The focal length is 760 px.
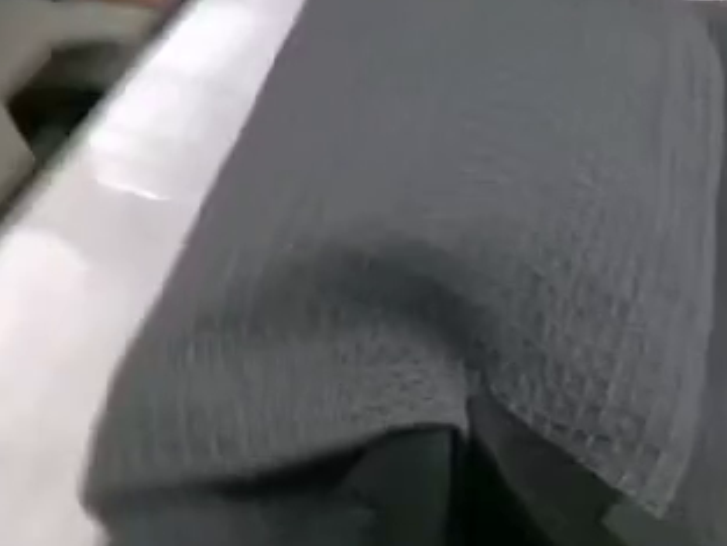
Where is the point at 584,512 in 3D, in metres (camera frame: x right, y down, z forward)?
(0.021, 0.022, 0.068)

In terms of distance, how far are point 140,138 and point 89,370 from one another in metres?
0.07

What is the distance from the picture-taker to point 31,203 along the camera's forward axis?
188 mm

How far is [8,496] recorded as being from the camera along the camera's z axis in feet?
0.45

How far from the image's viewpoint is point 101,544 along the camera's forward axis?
131mm

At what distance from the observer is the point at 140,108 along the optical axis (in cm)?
20.9

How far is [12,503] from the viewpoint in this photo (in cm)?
13.7

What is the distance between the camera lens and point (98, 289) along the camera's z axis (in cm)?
16.8

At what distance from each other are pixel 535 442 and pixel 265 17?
7.50 inches

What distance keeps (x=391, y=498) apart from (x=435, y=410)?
0.087 ft

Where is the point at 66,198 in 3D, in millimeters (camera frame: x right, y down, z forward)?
(-73, -18, 187)

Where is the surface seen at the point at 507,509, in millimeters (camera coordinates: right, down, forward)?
(15, 25, 78)

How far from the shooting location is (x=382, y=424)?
9.6 centimetres

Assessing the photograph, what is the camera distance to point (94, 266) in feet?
0.57

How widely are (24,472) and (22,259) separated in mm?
55

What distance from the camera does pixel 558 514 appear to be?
6.9cm

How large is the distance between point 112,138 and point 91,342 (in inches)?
2.60

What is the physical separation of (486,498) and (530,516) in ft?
0.05

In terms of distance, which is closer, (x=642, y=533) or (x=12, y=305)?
(x=642, y=533)
